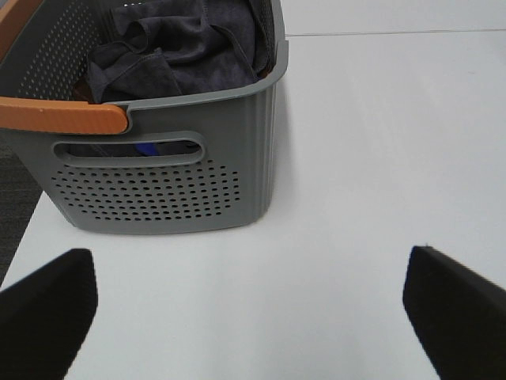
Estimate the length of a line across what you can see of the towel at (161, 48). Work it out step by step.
True size ≈ 23.1 cm
Edge pixels: (90, 54), (260, 41)
Size in the image = sqrt((260 - 90)^2 + (54 - 41)^2) = 170 px
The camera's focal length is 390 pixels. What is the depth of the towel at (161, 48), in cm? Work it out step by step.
Distance = focal length * true size / size in the image = 390 * 23.1 / 170 = 53.0 cm
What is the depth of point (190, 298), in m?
0.379
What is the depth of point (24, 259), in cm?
41.4
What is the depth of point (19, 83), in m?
0.382
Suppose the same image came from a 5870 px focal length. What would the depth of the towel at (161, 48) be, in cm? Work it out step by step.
Distance = focal length * true size / size in the image = 5870 * 23.1 / 170 = 797.6 cm
